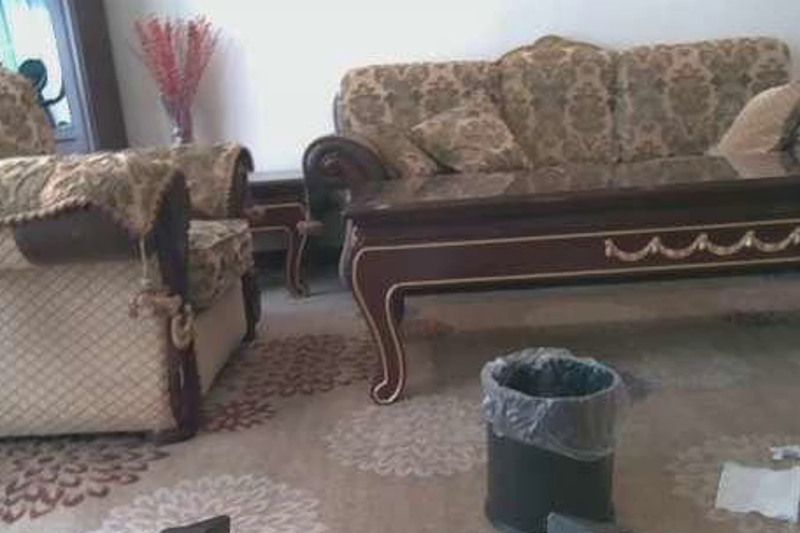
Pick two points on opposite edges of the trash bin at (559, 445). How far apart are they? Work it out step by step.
Actual span ≈ 20.3 cm
Edges: (487, 448), (615, 443)
Span in pixels = sqrt((615 - 487)^2 + (448 - 443)^2) = 128 px
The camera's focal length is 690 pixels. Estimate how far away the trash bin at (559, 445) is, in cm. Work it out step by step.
Depth = focal length * actual span / span in pixels = 690 * 20.3 / 128 = 109.4 cm
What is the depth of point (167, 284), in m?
1.55
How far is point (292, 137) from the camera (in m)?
3.55
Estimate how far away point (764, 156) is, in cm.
211.6
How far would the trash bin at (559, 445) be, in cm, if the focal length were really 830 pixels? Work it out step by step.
Depth = focal length * actual span / span in pixels = 830 * 20.3 / 128 = 131.6 cm
